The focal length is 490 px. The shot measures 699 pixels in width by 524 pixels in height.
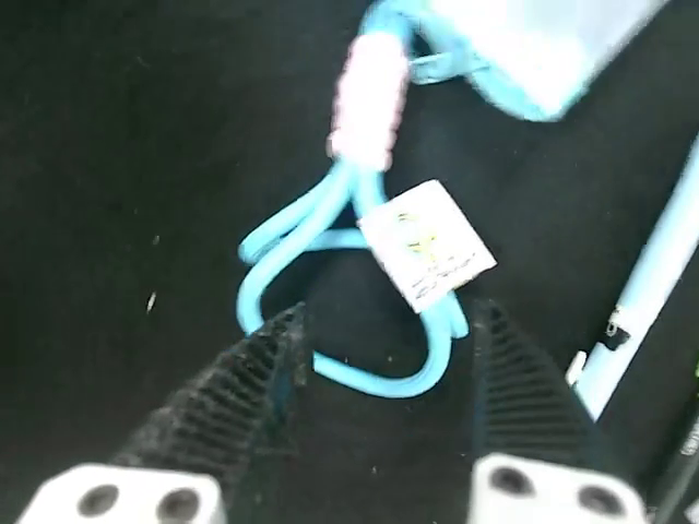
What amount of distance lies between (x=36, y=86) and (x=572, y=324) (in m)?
0.18

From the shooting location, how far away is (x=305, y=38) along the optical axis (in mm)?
144

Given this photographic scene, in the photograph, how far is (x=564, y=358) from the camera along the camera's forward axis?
170 millimetres

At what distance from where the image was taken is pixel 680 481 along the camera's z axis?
174 mm

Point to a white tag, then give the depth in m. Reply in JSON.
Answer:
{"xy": [426, 243], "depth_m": 0.147}

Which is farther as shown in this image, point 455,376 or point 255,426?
point 455,376

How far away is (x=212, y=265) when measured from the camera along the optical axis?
0.525ft

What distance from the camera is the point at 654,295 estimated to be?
0.15 metres

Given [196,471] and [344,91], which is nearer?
[196,471]

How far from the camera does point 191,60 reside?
14.5 cm

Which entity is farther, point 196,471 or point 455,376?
point 455,376

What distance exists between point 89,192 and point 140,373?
2.44 inches

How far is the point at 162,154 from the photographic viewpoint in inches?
5.95

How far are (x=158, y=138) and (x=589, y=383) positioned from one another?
0.16m

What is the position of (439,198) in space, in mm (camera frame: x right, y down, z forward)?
(29, -17, 149)

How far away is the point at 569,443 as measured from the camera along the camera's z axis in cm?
8.5

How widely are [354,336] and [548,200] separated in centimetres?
7.7

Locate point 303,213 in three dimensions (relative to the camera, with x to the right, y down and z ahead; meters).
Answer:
(-0.012, -0.013, 0.149)
